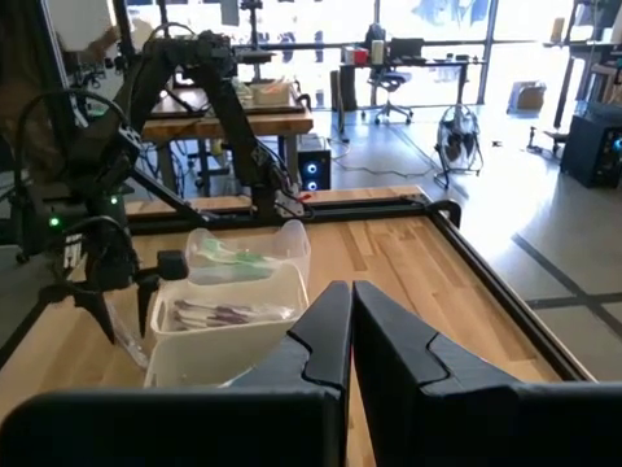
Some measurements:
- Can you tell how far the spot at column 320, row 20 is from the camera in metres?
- Around 4.24m.
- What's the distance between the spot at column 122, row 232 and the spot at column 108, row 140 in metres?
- About 0.12m, straight-line.
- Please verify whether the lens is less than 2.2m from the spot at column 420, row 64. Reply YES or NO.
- NO
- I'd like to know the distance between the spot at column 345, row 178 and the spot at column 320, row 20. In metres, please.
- About 1.90m.
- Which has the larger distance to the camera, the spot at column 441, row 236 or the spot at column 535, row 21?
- The spot at column 535, row 21 is further.
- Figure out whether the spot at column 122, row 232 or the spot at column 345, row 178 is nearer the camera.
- Going with the spot at column 122, row 232.
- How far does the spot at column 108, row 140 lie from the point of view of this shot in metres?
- 0.53m from the camera.
